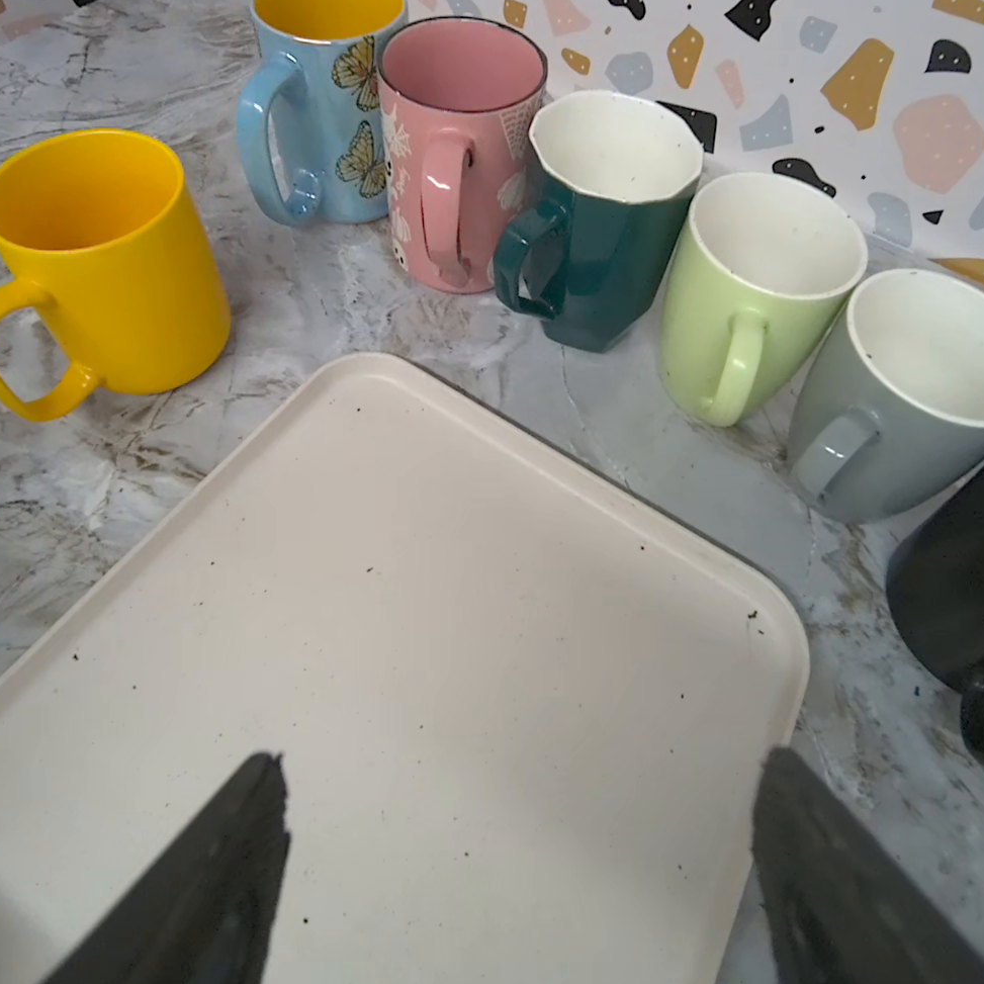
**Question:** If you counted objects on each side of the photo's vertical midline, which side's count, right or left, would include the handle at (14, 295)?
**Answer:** left

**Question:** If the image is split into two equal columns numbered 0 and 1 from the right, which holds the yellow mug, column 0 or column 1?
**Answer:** column 1

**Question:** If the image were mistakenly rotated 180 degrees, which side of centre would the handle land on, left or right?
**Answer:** right

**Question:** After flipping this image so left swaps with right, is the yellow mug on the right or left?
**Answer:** right

